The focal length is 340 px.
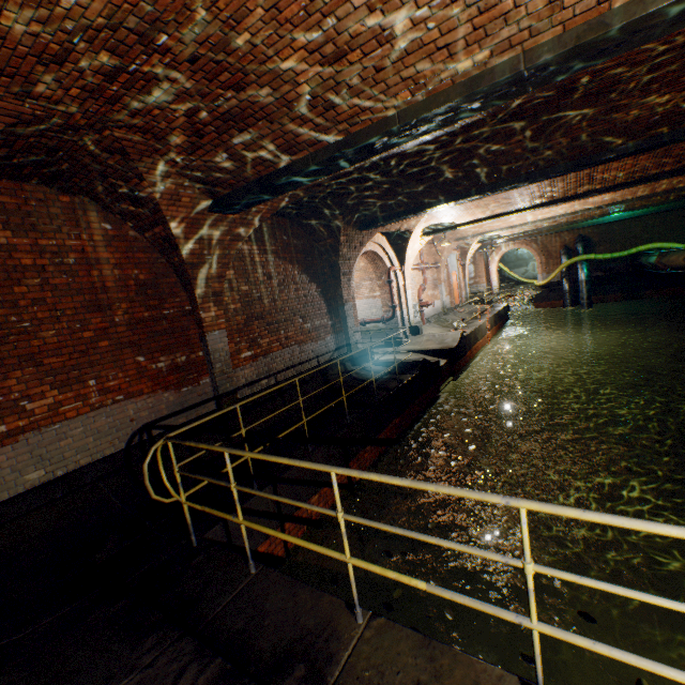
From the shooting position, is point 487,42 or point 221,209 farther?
point 221,209

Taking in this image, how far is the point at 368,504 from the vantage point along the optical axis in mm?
6129

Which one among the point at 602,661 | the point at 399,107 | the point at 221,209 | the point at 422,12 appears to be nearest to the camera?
the point at 422,12

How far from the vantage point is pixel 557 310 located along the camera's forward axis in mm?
26969

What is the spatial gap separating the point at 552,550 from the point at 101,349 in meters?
11.7

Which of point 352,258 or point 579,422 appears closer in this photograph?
point 352,258

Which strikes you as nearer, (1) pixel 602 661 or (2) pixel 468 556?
(1) pixel 602 661

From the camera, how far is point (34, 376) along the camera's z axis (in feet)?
15.4

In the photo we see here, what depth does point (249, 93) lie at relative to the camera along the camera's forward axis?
347 centimetres

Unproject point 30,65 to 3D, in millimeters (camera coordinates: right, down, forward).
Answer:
(-2519, -2234, 2766)

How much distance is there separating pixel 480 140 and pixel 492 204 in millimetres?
6210

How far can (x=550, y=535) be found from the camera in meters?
9.87

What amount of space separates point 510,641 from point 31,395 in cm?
979

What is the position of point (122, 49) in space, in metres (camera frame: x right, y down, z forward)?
(-1.78, -2.37, 2.77)

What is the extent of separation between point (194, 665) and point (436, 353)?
38.8 feet

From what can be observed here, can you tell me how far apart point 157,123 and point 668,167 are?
1277 centimetres

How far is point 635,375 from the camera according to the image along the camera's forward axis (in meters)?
21.0

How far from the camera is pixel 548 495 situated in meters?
11.5

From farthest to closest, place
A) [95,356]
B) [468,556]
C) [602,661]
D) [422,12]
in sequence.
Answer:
[468,556] → [602,661] → [95,356] → [422,12]

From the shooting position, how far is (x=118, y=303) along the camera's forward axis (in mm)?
5598

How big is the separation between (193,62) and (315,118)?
1.32 meters

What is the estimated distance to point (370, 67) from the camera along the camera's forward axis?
3230mm

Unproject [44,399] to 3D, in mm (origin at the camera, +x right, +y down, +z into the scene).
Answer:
(-4134, 794, 4750)
